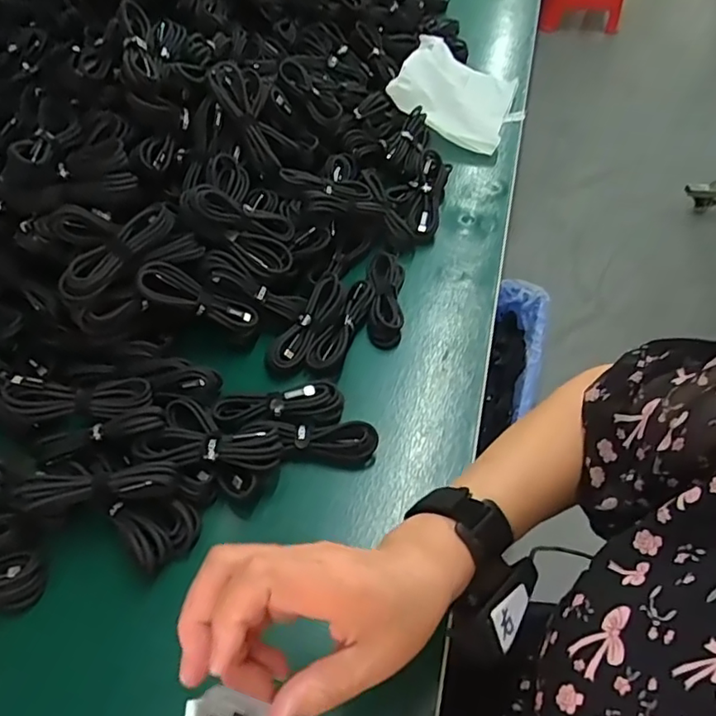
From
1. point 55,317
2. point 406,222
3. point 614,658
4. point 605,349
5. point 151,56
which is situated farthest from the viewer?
point 605,349

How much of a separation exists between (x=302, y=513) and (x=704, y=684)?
0.992ft

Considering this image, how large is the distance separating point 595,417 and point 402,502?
16.3 centimetres

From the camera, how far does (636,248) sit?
1793mm

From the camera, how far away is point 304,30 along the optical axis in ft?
2.54

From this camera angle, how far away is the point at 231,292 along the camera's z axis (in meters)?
0.54

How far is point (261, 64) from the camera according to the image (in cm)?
72.8

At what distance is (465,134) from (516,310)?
2.269 ft

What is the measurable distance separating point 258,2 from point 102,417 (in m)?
0.60

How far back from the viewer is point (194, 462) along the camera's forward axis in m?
0.45

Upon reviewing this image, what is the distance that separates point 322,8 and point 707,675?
0.86m

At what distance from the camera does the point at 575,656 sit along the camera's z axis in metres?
0.27

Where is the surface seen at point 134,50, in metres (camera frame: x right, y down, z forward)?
(-0.212, -0.292, 0.545)

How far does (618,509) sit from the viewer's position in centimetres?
34.2

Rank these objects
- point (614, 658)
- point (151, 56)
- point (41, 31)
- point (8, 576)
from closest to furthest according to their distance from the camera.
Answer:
point (614, 658) → point (8, 576) → point (151, 56) → point (41, 31)

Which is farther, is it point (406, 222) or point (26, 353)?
point (406, 222)

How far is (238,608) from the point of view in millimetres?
239

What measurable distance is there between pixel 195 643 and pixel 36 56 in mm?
785

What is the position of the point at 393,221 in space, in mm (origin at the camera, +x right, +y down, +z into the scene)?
(40, -152, 638)

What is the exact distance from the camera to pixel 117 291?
50.1cm

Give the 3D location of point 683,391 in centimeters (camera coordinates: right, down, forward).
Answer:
(18.6, 1.9, 33.0)

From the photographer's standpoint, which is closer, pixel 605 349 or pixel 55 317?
pixel 55 317

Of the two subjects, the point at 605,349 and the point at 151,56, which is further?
the point at 605,349
